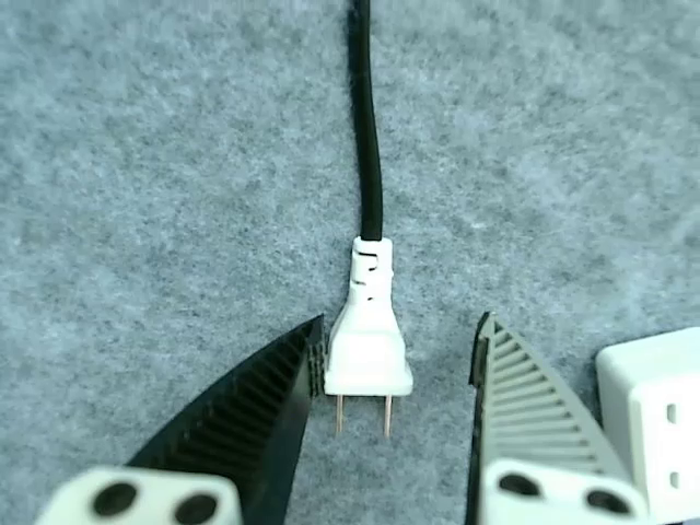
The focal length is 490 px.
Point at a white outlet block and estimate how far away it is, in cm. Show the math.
Pixel: (648, 376)
Edges: (648, 338), (648, 501)
Size in pixels = 501 − 338 = 163 px
Actual size ≈ 4.1 cm
Depth = focal length × actual size ÷ size in pixels = 490 × 4.1 ÷ 163 = 12.3 cm
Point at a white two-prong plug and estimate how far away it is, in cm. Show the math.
Pixel: (368, 365)
Edges: (331, 335), (403, 338)
Size in pixels = √((403 − 331)² + (338 − 335)²) = 72 px
Actual size ≈ 1.8 cm
Depth = focal length × actual size ÷ size in pixels = 490 × 1.8 ÷ 72 = 12.2 cm
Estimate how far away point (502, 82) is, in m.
0.110
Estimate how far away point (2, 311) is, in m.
0.128
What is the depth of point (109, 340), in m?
0.131
